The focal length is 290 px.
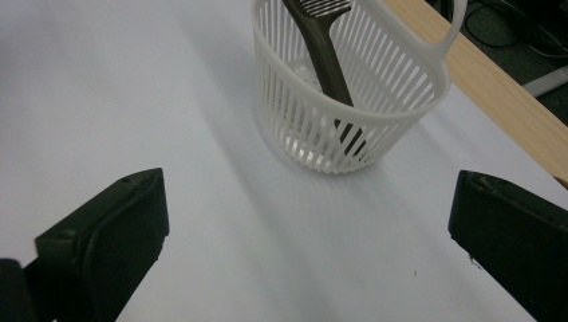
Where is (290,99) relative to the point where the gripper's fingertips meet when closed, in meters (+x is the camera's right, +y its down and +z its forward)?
(-0.005, -0.044, 0.067)

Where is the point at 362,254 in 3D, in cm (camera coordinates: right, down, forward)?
(5.8, 6.9, 21.3)

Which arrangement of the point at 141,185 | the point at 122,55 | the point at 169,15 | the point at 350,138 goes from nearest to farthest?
the point at 141,185 < the point at 350,138 < the point at 122,55 < the point at 169,15

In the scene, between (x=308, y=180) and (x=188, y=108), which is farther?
(x=188, y=108)

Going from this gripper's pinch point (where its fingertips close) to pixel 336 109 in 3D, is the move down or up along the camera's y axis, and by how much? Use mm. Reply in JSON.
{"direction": "up", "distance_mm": 34}

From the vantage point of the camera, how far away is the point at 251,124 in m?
0.258

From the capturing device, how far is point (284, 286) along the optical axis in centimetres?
20.0

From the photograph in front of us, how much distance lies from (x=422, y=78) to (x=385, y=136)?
0.053 m

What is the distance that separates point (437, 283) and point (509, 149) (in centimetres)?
15.0

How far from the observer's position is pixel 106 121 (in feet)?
0.815

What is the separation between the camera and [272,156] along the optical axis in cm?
24.5

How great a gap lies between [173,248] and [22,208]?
0.379 feet

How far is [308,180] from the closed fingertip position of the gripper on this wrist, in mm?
126

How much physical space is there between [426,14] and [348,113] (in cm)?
31.2

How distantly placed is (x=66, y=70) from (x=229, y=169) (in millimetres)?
187

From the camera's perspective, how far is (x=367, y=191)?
0.236m

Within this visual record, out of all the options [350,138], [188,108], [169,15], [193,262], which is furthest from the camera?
[169,15]

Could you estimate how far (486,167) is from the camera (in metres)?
0.255

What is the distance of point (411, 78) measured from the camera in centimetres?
20.8

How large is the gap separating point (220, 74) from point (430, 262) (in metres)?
0.242

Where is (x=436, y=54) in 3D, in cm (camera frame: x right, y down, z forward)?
(9.3, -6.5, 17.6)

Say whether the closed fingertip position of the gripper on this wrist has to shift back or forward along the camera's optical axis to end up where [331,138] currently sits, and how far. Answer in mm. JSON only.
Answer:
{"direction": "forward", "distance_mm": 78}

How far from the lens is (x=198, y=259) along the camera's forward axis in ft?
0.668

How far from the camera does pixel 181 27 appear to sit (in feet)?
1.006

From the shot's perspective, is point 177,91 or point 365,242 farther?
point 177,91

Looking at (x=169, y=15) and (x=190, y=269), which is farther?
(x=169, y=15)

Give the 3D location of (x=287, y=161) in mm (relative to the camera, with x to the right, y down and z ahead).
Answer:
(3, 1, 243)
